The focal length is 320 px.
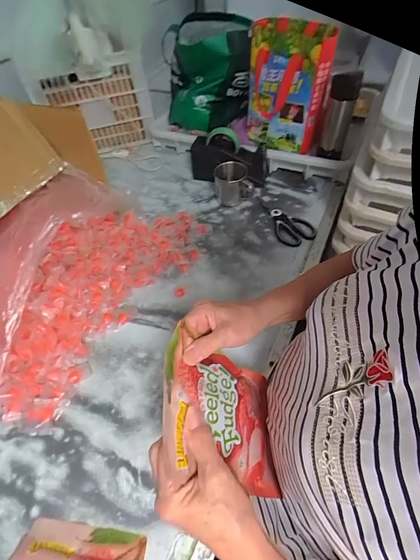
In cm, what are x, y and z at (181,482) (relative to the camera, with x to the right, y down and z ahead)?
(-2.5, 17.2, 26.8)

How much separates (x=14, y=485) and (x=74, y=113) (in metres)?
0.68

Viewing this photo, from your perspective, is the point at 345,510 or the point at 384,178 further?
the point at 384,178

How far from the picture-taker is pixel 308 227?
73.1 cm

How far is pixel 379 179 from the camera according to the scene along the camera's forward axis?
0.60 meters

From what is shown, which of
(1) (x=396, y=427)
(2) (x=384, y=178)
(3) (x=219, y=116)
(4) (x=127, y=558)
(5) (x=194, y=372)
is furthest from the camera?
(3) (x=219, y=116)

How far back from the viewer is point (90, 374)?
1.794 feet

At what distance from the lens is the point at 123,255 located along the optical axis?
708 millimetres

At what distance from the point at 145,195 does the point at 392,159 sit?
1.941 ft

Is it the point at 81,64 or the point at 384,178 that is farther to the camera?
the point at 81,64

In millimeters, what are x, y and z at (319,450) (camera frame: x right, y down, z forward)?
(87, 137, 252)

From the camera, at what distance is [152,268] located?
2.161ft

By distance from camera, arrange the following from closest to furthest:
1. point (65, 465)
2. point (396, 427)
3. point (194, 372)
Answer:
point (396, 427) → point (194, 372) → point (65, 465)

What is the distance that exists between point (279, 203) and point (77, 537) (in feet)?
2.45

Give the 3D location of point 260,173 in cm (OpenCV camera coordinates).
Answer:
(13.3, -28.1, 83.1)

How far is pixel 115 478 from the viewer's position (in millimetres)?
447

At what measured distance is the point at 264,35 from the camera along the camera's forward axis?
27.89 inches

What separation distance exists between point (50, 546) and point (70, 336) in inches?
11.29

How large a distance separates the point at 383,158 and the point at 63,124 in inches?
25.60

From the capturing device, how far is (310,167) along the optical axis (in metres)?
0.83

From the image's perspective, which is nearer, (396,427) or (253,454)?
(396,427)

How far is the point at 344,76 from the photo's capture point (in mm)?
679

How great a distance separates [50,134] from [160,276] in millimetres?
402
